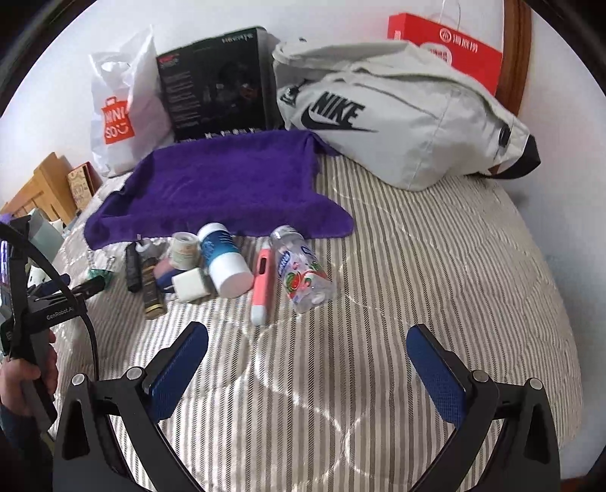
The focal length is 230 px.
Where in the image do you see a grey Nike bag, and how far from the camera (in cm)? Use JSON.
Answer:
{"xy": [398, 113], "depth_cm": 23.0}

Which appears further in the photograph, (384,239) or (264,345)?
(384,239)

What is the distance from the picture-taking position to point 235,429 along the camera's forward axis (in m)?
0.14

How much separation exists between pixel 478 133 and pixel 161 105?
0.55 meters

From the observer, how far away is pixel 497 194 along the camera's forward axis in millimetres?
313

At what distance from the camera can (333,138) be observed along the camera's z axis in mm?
319

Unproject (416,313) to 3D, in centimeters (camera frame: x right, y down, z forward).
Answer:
(10.1, 5.2, 19.6)

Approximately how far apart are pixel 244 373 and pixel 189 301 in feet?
0.31

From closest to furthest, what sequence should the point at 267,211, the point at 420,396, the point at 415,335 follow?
the point at 415,335
the point at 420,396
the point at 267,211

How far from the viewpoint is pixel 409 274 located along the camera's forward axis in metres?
0.22

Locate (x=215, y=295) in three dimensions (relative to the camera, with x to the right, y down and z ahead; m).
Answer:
(-0.091, 0.037, 0.215)

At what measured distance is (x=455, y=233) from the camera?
25.3cm

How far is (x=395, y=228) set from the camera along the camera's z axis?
0.858ft

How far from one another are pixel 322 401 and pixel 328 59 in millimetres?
433

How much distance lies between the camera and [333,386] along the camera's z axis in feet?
0.53

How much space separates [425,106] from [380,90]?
67 millimetres

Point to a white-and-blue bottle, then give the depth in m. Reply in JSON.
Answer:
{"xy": [224, 260], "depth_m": 0.198}

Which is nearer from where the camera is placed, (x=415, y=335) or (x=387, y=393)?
(x=415, y=335)

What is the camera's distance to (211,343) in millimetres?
184

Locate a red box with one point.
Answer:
(454,49)

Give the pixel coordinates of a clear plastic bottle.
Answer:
(303, 274)
